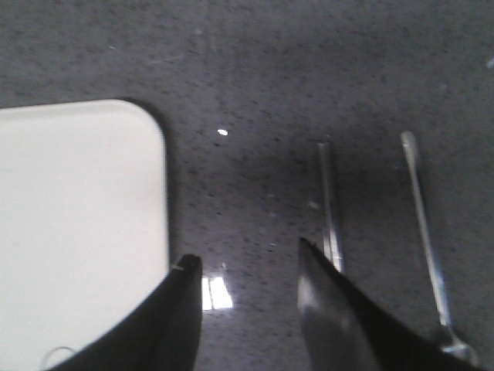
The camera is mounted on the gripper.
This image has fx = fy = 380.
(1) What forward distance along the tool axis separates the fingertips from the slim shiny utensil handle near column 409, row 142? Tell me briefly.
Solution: Estimated 0.151 metres.
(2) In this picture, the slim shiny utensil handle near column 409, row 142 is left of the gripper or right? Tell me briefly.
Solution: Pretty sure it's right.
